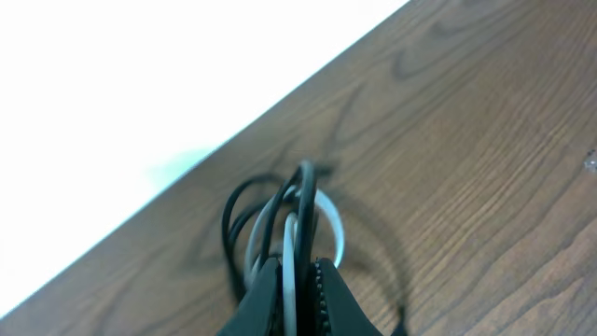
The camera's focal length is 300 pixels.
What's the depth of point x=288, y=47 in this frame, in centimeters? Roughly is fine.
37 cm, roughly.

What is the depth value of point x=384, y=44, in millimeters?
It's about 422 mm away.

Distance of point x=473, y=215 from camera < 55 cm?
yep

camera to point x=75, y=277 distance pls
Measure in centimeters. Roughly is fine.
33 cm from the camera.

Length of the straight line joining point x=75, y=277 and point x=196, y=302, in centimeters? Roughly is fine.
~16 cm

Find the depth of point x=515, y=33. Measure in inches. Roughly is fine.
Its depth is about 15 in.

